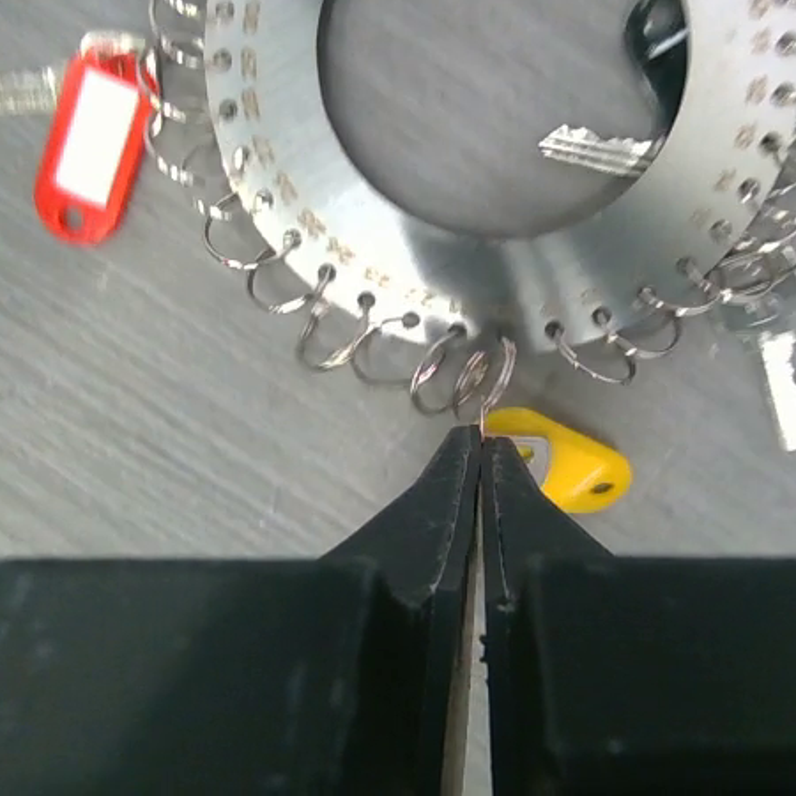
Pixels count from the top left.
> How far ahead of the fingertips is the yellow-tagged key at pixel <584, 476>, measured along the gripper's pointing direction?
around 0.6 cm
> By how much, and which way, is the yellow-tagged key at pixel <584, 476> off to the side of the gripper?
right by 2.5 cm
